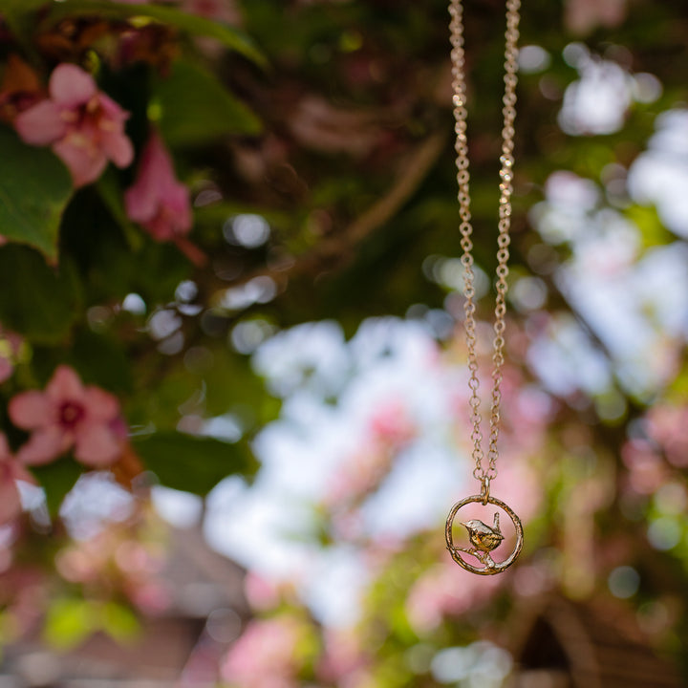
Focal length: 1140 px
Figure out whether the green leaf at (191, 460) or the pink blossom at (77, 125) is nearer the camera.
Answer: pink blossom
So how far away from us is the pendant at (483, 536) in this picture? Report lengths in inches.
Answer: 11
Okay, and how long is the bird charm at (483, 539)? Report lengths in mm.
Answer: 12
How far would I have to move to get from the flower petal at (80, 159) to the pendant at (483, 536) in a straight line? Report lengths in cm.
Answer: 13
